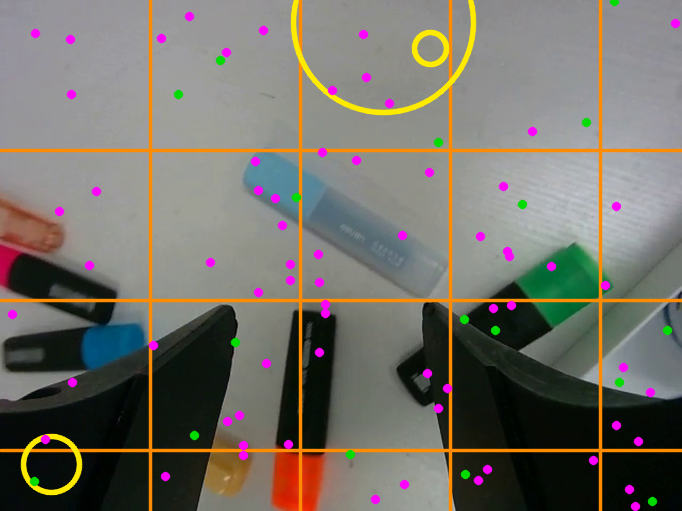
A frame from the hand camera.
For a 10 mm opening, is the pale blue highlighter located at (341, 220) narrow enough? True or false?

false

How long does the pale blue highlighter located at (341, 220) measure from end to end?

117 mm

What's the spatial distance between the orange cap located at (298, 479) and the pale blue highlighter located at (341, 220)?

135 mm

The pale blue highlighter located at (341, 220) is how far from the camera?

212 mm

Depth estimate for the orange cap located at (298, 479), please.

217 mm

